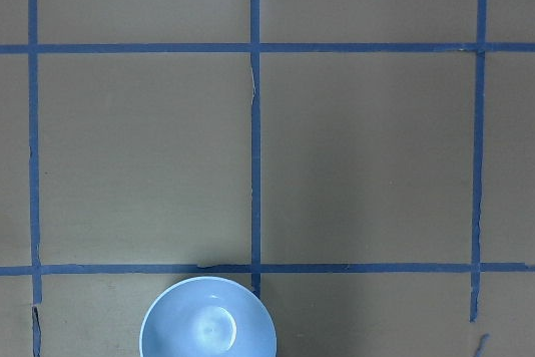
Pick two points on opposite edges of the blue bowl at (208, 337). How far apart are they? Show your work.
Real span ≈ 13.8 cm
Opposite edges: (139, 344), (276, 344)
Span in the image = 276 - 139 = 137 px
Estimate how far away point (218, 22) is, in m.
0.503
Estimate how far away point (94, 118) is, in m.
0.511
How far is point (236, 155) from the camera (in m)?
0.510
